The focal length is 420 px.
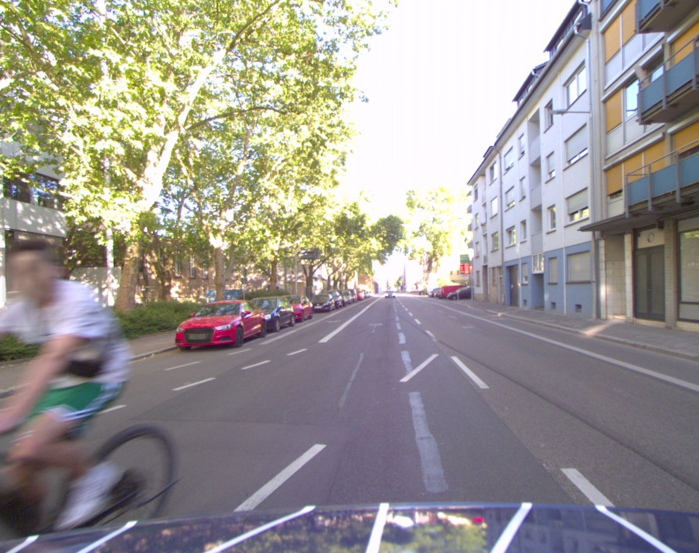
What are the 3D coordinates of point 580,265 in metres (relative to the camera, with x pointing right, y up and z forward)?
(10.77, 0.48, 18.60)

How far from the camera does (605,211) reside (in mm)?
16158

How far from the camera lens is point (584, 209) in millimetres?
18182

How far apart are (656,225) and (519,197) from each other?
15.0 meters

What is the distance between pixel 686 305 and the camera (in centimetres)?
1170

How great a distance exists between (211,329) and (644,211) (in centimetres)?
1281

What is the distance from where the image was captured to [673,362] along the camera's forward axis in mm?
8754

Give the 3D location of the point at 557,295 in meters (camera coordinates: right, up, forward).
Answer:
(10.99, -1.00, 21.10)

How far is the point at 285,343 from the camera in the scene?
14.2 m

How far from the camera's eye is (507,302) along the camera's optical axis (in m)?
31.1

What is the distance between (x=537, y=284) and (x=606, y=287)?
360 inches

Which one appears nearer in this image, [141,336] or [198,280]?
[141,336]

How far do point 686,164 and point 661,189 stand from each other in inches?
42.2

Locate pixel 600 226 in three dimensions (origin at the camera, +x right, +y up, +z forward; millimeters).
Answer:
(9210, 1789, 14652)

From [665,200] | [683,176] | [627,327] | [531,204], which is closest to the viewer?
[683,176]

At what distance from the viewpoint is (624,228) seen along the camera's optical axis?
14705 mm

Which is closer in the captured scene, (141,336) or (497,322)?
(141,336)

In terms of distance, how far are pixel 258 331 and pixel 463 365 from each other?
8.04m

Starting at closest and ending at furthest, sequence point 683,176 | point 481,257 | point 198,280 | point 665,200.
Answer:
point 683,176, point 665,200, point 481,257, point 198,280

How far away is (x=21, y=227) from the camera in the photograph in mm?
26473

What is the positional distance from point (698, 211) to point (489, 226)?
25.5 meters

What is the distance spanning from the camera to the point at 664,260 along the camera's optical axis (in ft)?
41.4

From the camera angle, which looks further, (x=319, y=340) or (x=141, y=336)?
(x=141, y=336)
